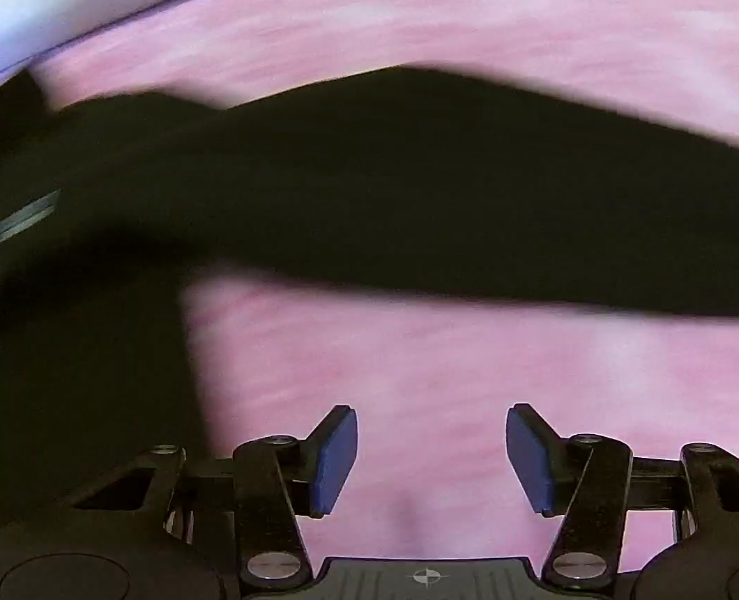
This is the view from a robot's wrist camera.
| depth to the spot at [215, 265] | 289 millimetres |
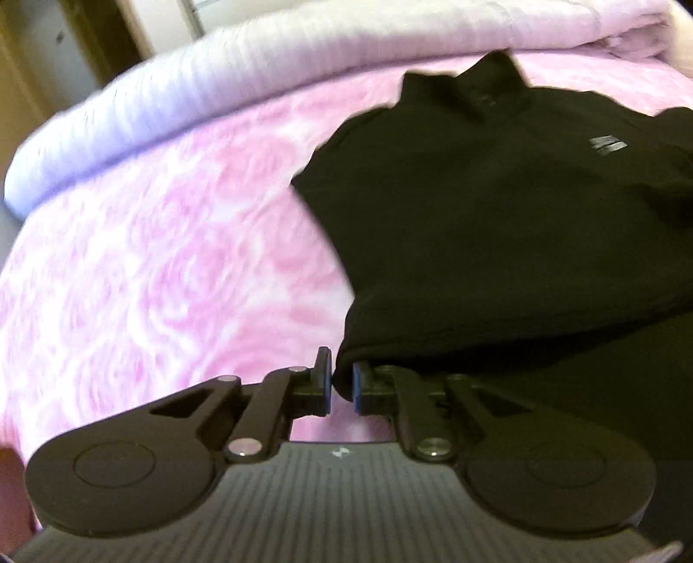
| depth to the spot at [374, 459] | 62 millimetres |
